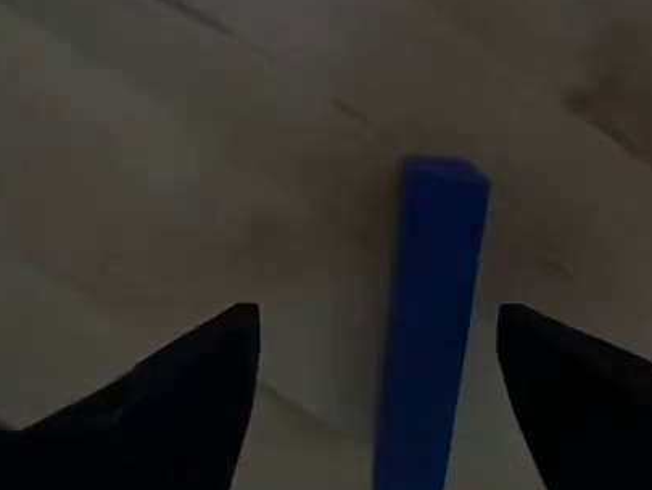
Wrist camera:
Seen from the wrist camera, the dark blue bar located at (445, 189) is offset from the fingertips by 1.1 centimeters right.
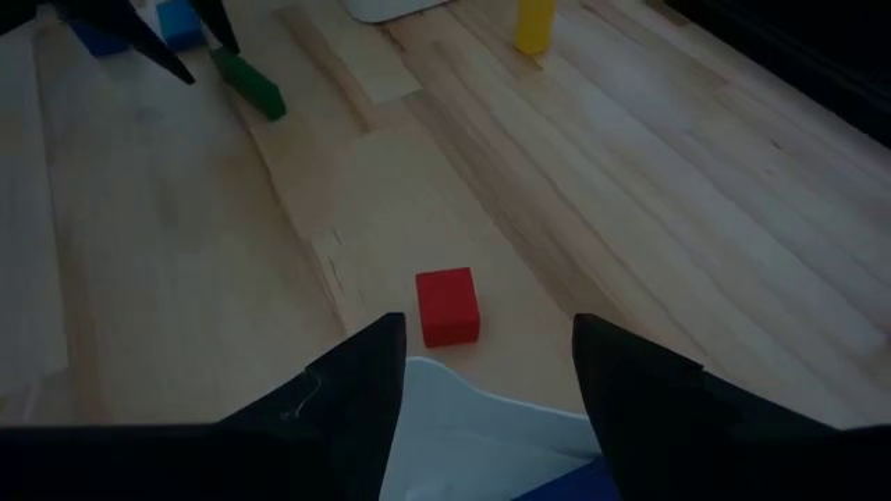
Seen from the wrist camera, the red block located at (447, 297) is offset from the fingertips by 1.2 centimeters left.
